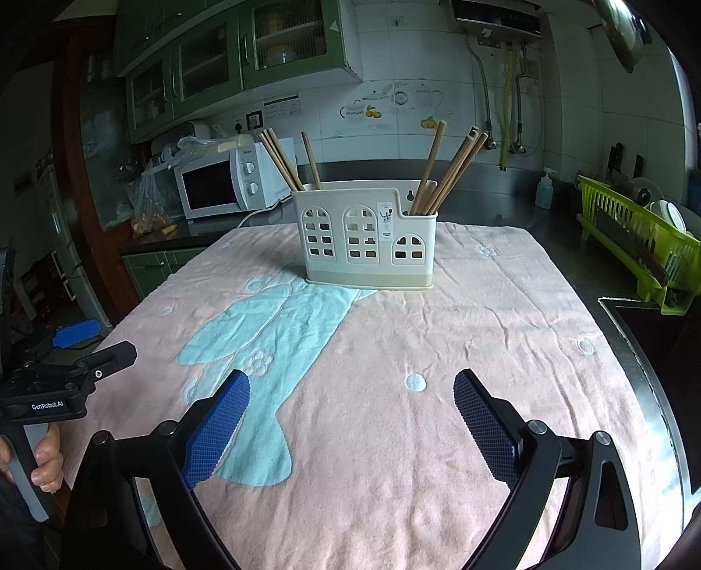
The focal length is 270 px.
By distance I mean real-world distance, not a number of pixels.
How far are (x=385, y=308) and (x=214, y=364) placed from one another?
0.225 m

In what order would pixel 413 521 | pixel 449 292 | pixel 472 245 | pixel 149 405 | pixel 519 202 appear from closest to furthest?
pixel 413 521 < pixel 149 405 < pixel 449 292 < pixel 472 245 < pixel 519 202

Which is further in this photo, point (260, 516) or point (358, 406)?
point (358, 406)

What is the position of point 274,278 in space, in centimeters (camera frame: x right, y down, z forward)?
(-12.7, -3.4, 44.2)

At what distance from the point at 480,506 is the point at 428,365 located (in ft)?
0.498

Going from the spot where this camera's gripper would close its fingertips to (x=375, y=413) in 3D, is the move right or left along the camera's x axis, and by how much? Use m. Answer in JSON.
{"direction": "right", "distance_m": 0.022}

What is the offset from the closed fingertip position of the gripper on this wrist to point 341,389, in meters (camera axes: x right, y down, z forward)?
(-0.009, 0.050, 0.121)

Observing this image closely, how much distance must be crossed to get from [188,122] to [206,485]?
1.362 meters

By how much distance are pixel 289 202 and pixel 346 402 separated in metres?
0.911

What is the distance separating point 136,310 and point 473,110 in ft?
4.171

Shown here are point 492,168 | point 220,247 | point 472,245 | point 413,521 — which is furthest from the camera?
point 492,168

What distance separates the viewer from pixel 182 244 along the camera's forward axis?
2.731 feet

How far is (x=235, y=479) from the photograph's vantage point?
172 millimetres

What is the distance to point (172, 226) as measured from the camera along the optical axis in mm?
914

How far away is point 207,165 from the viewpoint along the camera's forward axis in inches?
32.21

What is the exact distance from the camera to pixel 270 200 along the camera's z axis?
89.5 centimetres

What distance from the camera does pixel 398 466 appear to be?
0.179 metres

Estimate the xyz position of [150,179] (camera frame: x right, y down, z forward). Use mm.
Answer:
(-944, -563, 929)

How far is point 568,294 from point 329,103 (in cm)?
110.2

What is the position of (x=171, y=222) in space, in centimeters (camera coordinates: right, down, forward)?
(-83.1, -35.2, 102.3)

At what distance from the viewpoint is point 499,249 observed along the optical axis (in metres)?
0.465

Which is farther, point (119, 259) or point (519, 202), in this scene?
point (119, 259)

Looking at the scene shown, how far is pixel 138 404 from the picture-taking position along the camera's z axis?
0.750 ft

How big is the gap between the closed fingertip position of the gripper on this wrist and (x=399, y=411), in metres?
0.120

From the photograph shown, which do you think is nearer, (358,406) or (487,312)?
(358,406)

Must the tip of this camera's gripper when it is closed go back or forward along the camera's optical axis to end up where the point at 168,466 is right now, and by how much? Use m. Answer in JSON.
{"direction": "back", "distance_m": 0.081}

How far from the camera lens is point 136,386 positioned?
251 mm
